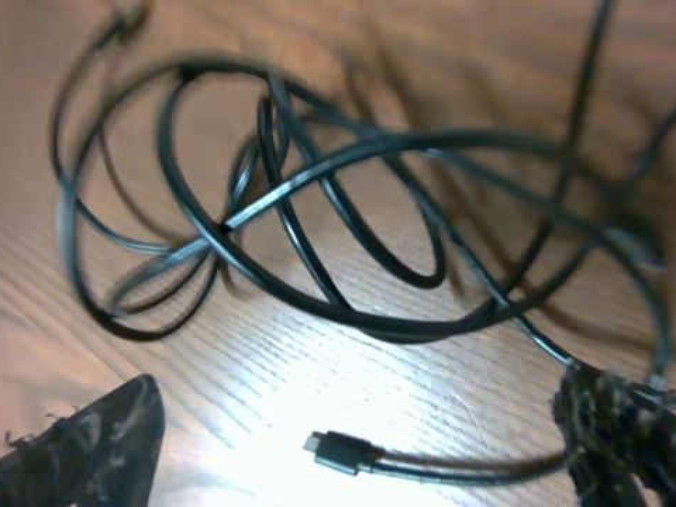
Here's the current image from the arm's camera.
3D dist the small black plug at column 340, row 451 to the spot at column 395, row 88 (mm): 159
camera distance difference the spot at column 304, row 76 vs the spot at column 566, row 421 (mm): 121
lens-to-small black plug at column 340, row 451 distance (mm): 196
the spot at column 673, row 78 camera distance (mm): 162
